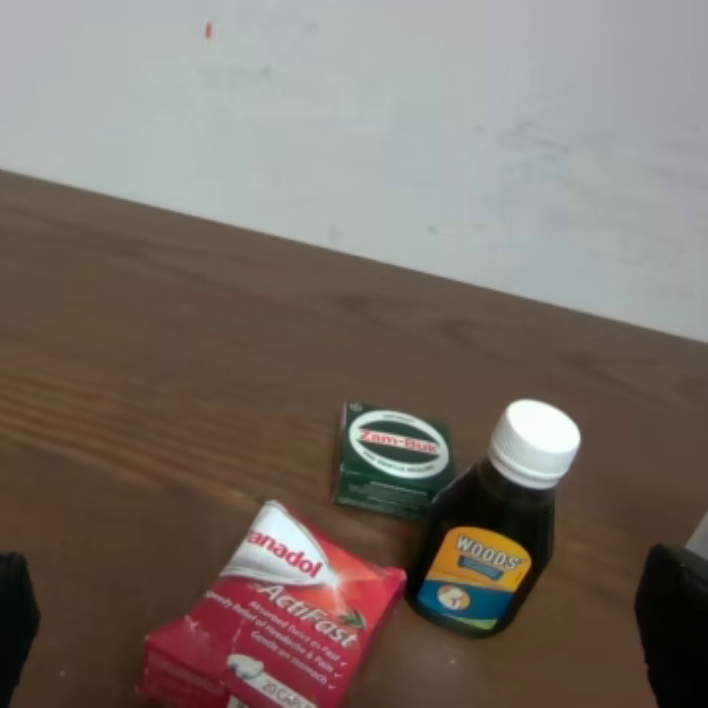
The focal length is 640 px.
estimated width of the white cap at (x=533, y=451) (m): 0.028
